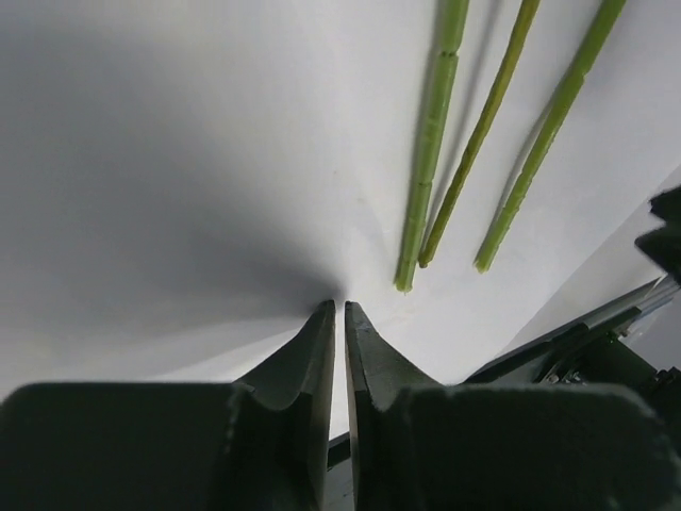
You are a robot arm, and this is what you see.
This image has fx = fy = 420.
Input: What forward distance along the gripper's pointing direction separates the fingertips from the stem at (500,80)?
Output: The stem at (500,80) is 0.026 m ahead.
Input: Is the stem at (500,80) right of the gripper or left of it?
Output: That's right.
